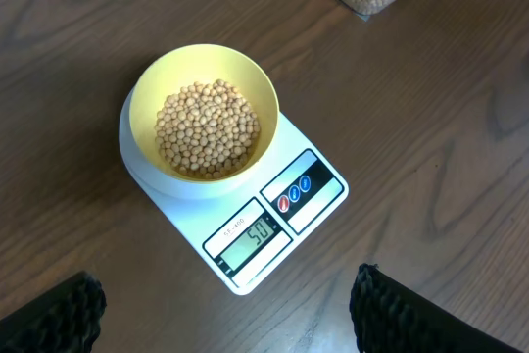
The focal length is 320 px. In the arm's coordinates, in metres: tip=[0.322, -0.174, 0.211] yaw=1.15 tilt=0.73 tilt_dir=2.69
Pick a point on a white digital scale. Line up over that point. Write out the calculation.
White digital scale: pixel (243, 222)
Where the gripper would land: (219, 273)
Offset right in the picture ≈ 0.021 m
Offset up in the picture ≈ 0.046 m
Picture right, in the arm's axes = (cos(yaw), sin(yaw)) = (cos(1.15), sin(1.15)) = (0.408, 0.913)
Picture up, in the arm's axes = (-sin(yaw), cos(yaw)) = (-0.913, 0.408)
Move = offset right × picture right + offset up × picture up = 0.021 × (0.408, 0.913) + 0.046 × (-0.913, 0.408) = (-0.033, 0.038) m
Goal = tip + move = (0.322, -0.174) + (-0.033, 0.038) = (0.289, -0.136) m
Length of the move = √((-0.033)² + 0.038²) = 0.050 m
Already lined up (within 0.02 m)? 0.050 ≥ 0.02, so no
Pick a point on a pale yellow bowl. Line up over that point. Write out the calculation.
Pale yellow bowl: pixel (202, 63)
Where the gripper would land: (219, 273)
Offset right in the picture ≈ -0.019 m
Offset up in the picture ≈ 0.179 m
Picture right, in the arm's axes = (cos(yaw), sin(yaw)) = (cos(1.15), sin(1.15)) = (0.408, 0.913)
Picture up, in the arm's axes = (-sin(yaw), cos(yaw)) = (-0.913, 0.408)
Move = offset right × picture right + offset up × picture up = -0.019 × (0.408, 0.913) + 0.179 × (-0.913, 0.408) = (-0.171, 0.056) m
Goal = tip + move = (0.322, -0.174) + (-0.171, 0.056) = (0.151, -0.118) m
Length of the move = √((-0.171)² + 0.056²) = 0.180 m
Already lined up (within 0.02 m)? 0.180 ≥ 0.02, so no
